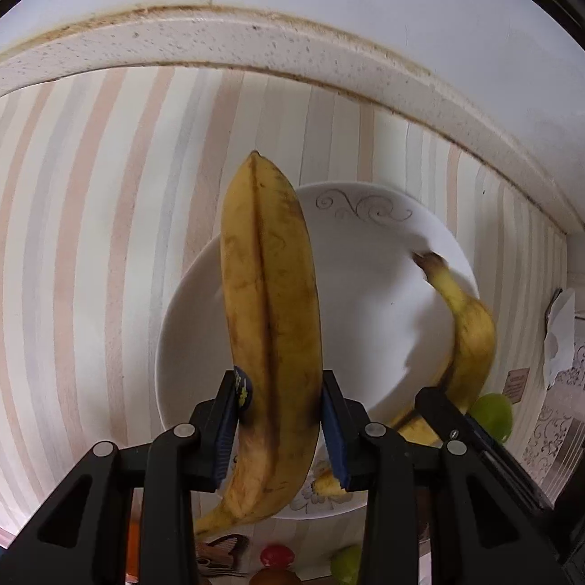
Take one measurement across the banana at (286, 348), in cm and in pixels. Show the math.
Real span ≈ 3.2 cm
Opposite edges: (230, 344), (322, 351)
Apparent span = √((322 − 230)² + (351 − 344)²) = 92 px
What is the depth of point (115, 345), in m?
0.14
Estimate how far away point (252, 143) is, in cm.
14.0
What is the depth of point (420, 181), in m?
0.17
